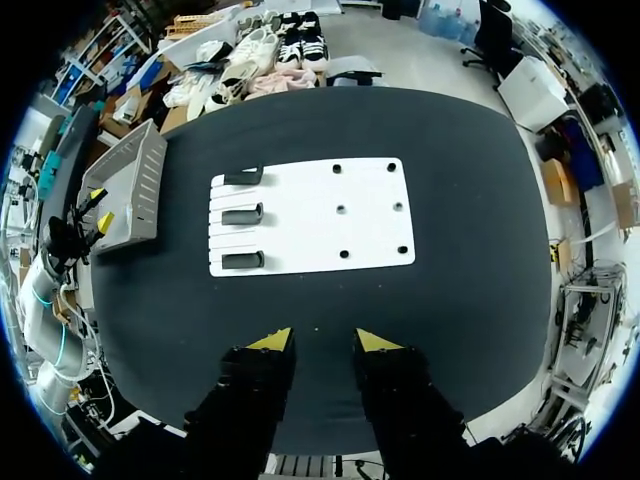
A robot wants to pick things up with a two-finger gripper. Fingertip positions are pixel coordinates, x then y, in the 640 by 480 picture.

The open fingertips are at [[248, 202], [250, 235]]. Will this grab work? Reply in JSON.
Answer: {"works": true}

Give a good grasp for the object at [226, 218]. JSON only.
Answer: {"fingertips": [[247, 205], [247, 233]]}

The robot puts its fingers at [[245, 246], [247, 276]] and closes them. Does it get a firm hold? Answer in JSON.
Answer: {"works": true}

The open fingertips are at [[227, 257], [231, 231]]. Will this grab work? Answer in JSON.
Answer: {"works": false, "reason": "finger_hits_object"}

